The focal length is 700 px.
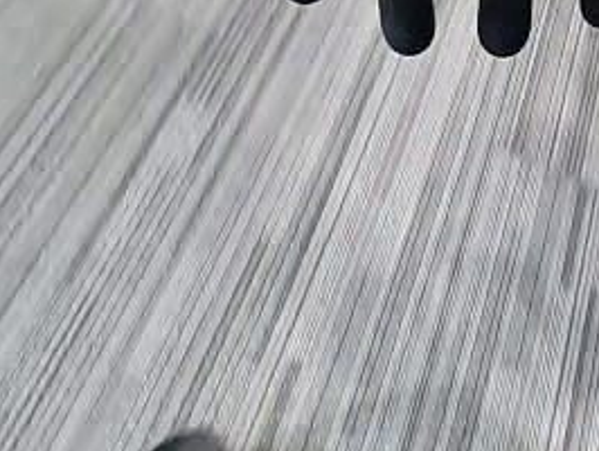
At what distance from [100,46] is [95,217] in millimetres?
156

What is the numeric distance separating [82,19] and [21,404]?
315mm

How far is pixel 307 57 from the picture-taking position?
68.4cm

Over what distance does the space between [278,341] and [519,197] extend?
0.859 ft

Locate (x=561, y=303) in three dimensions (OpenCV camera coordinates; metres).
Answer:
(0.243, 0.076, 0.636)

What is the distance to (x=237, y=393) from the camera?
58.3 cm

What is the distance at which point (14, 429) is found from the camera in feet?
1.84

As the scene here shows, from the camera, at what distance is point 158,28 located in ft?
2.20

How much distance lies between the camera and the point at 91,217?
0.61m

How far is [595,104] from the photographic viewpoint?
2.352ft

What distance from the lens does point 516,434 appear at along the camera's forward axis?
0.59 meters

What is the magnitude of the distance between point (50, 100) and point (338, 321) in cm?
29.6

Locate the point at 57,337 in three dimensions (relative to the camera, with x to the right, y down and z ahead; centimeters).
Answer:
(-16.6, 7.7, 58.3)

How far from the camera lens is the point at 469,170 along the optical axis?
2.196 ft

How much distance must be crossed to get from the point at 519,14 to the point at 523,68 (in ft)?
1.93

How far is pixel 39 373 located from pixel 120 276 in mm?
82

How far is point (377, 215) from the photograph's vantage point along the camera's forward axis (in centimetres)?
64.2

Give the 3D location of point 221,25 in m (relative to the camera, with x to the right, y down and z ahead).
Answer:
(-0.071, -0.187, 0.681)
